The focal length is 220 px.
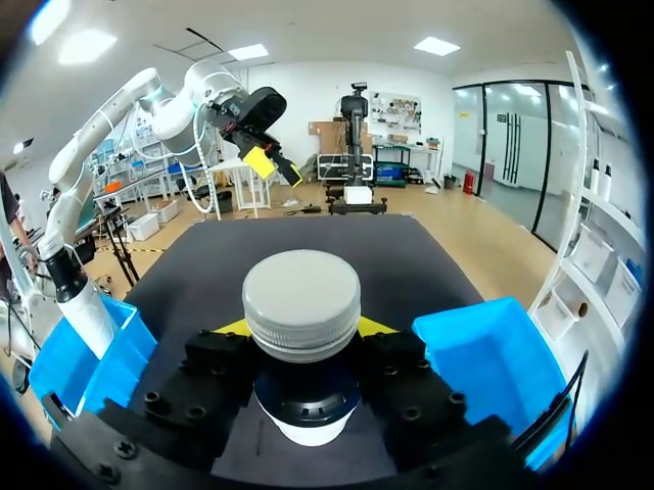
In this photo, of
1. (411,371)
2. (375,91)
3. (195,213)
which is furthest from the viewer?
(375,91)

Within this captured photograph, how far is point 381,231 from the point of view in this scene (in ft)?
1.721

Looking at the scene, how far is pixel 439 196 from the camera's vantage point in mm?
3133

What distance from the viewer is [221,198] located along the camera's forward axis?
2539 millimetres

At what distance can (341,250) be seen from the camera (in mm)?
456

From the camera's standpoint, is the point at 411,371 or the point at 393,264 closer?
the point at 411,371

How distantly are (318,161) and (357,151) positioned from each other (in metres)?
1.335

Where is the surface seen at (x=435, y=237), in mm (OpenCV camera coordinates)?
(1261, -19, 2018)

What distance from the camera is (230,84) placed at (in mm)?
304

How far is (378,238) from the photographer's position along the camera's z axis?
19.45 inches

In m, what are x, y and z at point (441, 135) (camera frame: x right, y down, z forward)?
(2.760, -2.271, 3.726)

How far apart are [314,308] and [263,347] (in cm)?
2.8

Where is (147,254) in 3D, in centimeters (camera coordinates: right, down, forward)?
(-178.6, 16.6, 179.5)

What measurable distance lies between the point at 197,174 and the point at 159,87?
3.579 meters

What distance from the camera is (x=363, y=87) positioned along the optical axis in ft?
6.344

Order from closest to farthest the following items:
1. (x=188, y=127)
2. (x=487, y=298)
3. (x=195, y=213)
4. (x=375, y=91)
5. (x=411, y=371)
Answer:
(x=411, y=371), (x=188, y=127), (x=487, y=298), (x=195, y=213), (x=375, y=91)

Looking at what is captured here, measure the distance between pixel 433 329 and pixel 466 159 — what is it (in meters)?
4.822

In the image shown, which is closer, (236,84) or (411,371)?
(411,371)

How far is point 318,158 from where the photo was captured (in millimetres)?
3445

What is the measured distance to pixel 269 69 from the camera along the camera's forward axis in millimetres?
3128

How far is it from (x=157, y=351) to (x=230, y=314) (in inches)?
5.31

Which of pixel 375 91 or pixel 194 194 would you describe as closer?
pixel 194 194

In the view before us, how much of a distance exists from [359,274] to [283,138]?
3.985 meters
